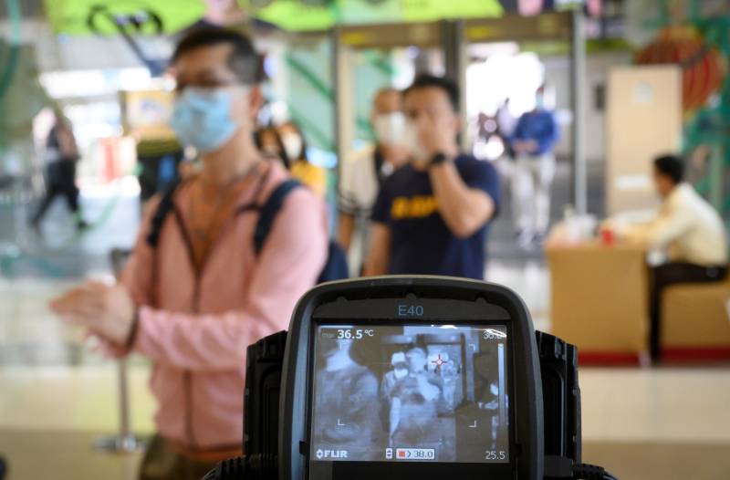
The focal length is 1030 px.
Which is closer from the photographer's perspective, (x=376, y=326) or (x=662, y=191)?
(x=376, y=326)

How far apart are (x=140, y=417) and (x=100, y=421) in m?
0.20

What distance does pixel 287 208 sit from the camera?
86.5 inches

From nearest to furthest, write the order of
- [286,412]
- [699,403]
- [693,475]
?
[286,412]
[693,475]
[699,403]

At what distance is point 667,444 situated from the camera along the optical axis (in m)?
4.41

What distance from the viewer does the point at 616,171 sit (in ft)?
28.0

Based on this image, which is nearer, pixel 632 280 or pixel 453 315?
pixel 453 315

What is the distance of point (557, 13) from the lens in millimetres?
6883

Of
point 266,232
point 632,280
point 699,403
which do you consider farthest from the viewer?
point 632,280

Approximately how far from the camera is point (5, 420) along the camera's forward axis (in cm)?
516

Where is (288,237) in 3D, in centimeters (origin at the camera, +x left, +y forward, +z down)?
(16, 217, 0)

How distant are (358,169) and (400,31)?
5.05 ft

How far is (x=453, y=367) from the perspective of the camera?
88 centimetres

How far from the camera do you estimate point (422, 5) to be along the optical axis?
7.09 meters

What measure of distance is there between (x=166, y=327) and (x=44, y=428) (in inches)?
123

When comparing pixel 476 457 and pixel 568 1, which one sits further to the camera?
pixel 568 1

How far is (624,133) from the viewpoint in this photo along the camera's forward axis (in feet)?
27.8

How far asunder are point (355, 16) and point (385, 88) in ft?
1.89

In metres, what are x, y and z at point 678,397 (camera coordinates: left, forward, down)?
(-1.63, 5.36, 0.82)

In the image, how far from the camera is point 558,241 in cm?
640

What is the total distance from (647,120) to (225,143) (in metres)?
6.71

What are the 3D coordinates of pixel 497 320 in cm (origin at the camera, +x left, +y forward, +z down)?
(-11, 88, 7)

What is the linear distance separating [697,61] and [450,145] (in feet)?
21.5
